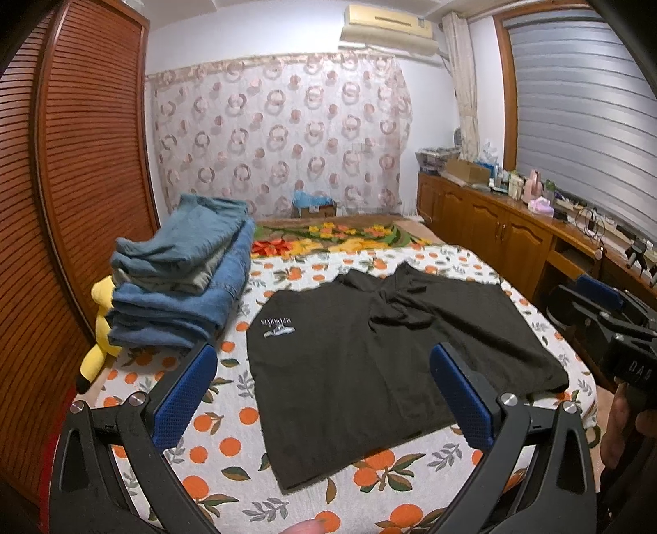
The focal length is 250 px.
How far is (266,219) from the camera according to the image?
2155 millimetres

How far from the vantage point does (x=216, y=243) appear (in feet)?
1.014

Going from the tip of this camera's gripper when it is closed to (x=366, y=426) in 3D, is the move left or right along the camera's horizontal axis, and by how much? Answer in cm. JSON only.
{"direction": "right", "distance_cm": 4.1}

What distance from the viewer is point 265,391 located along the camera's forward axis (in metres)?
0.239

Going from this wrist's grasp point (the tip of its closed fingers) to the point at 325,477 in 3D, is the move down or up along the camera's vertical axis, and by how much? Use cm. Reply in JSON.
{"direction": "down", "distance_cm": 13.2}

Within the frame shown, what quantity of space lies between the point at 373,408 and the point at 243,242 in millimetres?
306

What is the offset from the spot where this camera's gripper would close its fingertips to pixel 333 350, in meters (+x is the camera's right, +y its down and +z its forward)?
(0.013, 0.051, 0.156)

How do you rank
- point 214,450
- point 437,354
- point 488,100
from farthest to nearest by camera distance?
point 488,100
point 214,450
point 437,354

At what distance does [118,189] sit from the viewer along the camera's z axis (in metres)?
0.777

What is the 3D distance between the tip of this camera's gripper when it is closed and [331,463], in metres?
0.130

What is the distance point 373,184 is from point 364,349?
82.01 inches

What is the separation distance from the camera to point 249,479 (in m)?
0.156

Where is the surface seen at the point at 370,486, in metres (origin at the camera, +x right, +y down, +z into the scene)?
(0.040, 0.172, 0.153)

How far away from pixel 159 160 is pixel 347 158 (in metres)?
1.657

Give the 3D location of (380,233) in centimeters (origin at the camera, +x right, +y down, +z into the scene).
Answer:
(31.9, -23.5, 135.1)

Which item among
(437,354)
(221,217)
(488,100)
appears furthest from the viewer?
(488,100)

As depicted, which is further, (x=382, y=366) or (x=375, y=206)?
(x=375, y=206)

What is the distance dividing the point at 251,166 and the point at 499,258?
6.457 ft

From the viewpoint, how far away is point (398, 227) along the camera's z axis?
56.53 inches

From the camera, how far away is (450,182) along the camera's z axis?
1.699 metres

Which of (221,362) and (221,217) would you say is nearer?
(221,362)

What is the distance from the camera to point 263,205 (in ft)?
6.871

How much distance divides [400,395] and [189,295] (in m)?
0.254

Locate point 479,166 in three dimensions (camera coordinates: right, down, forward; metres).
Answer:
(1.165, -0.808, 1.489)

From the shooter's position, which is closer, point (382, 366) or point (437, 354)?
point (437, 354)

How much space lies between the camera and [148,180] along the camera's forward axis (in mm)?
1024

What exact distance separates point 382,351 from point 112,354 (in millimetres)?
403
